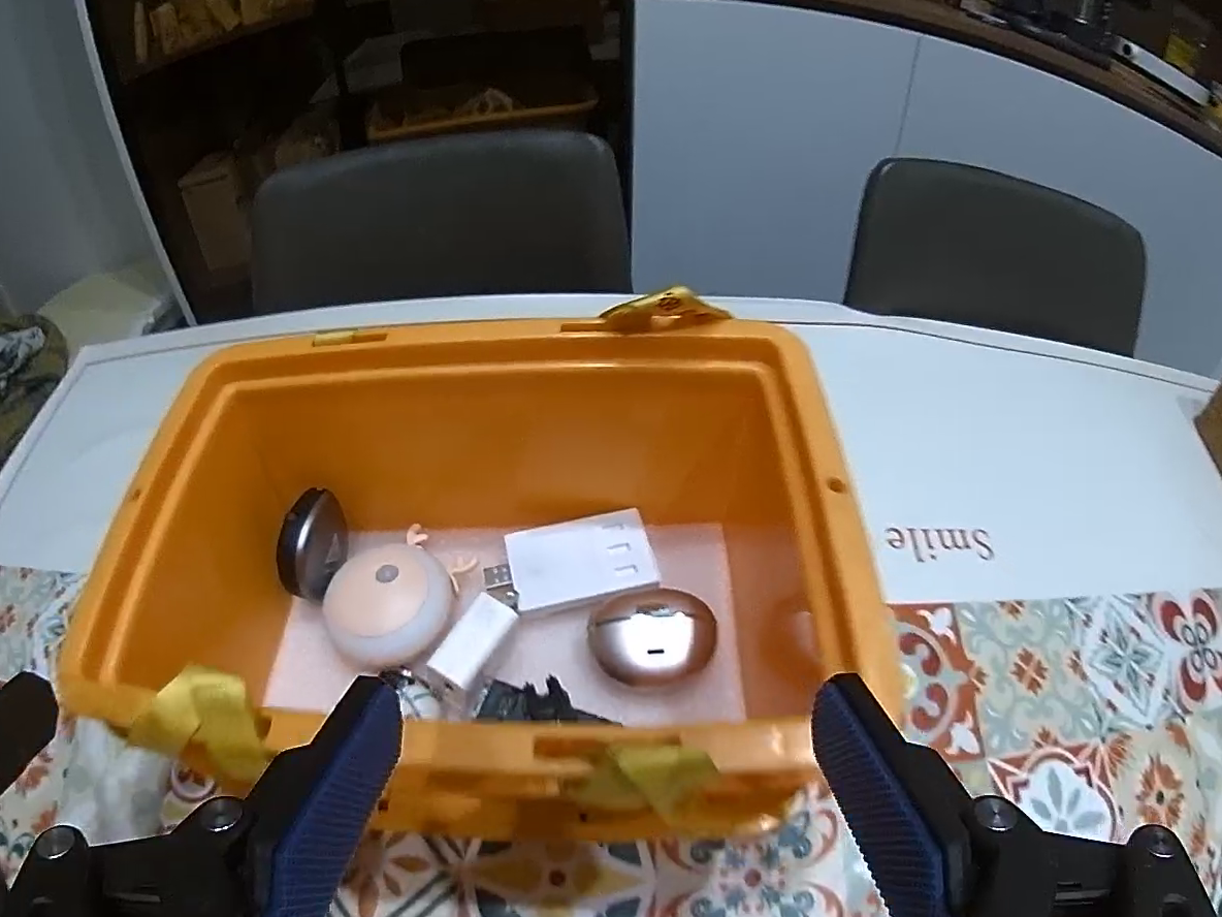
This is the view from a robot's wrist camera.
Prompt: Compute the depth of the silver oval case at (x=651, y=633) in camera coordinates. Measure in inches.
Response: 11.7 inches.

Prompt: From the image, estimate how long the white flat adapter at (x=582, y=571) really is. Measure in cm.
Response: 7.5 centimetres.

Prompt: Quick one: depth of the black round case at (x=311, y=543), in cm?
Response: 30.7 centimetres.

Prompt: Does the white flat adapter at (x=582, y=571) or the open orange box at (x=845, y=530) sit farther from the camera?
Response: The white flat adapter.

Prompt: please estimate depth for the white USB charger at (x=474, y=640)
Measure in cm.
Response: 28.7 centimetres.

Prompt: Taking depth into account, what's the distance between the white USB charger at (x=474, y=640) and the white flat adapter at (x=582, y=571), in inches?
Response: 2.8 inches.

